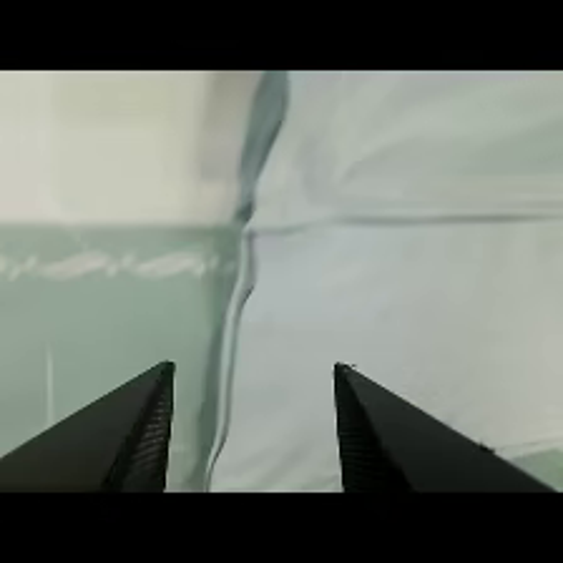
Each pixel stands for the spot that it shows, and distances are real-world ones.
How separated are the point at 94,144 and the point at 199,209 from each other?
0.157 feet

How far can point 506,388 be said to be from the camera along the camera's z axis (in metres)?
0.389

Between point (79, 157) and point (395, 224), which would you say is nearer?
point (79, 157)

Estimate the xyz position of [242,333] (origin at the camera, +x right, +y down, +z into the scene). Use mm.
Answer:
(-9, 19, 283)

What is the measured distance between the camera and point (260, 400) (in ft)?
1.035

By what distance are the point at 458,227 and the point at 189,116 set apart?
14.5 cm

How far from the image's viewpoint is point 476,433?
41.0 centimetres

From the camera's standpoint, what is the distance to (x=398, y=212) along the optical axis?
0.888ft

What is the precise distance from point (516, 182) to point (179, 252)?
16.2 centimetres

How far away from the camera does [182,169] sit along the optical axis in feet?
0.731

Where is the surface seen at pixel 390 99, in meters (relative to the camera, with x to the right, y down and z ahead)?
(0.050, -0.075, 0.234)

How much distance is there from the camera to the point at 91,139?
20.5 cm

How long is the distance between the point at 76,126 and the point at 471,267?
205mm

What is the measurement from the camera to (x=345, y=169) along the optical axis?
24.7 centimetres

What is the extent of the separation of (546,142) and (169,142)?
17.4 centimetres

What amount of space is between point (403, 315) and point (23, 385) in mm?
186

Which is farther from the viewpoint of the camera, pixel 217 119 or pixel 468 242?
pixel 468 242

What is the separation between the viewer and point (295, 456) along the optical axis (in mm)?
357

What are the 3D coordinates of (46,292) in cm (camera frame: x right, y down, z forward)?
(-8.4, 0.0, 23.5)

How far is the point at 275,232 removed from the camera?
25.5 centimetres
